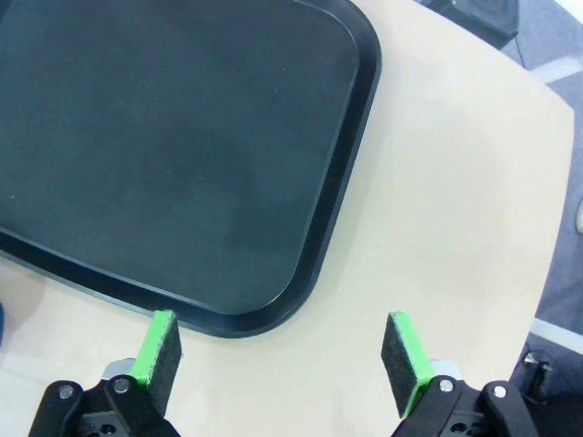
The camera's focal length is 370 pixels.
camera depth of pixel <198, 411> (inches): 9.9
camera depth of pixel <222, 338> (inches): 10.0
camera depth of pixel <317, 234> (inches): 9.9
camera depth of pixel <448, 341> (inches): 11.1
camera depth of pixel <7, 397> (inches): 8.8
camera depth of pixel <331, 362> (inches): 10.5
